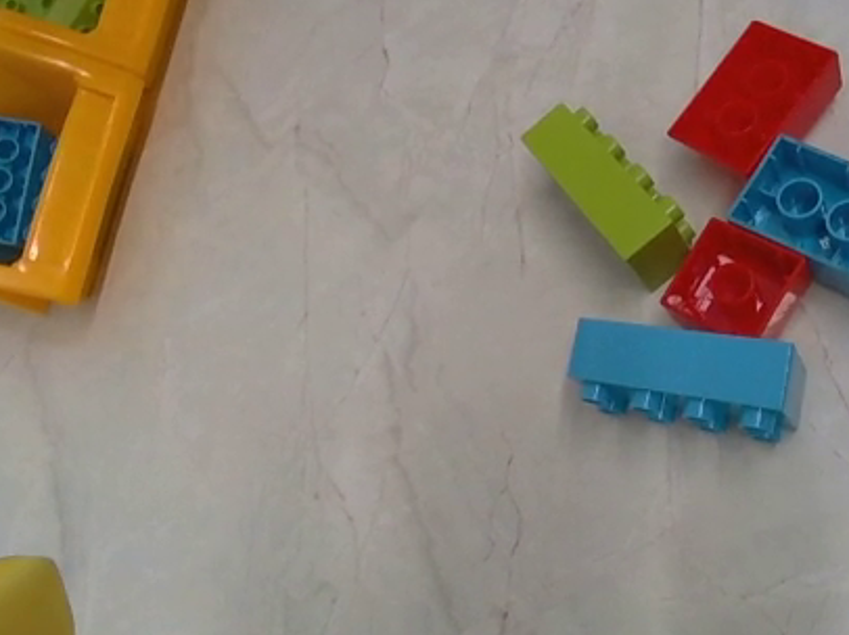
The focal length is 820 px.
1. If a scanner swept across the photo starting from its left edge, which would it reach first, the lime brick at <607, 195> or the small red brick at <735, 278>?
the lime brick
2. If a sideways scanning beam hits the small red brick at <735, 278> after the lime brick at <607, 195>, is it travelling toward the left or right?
right
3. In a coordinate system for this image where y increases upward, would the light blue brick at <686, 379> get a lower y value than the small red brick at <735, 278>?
yes
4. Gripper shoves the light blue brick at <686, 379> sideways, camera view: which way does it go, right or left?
right
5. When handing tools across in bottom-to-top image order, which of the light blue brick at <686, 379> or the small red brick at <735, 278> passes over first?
the light blue brick
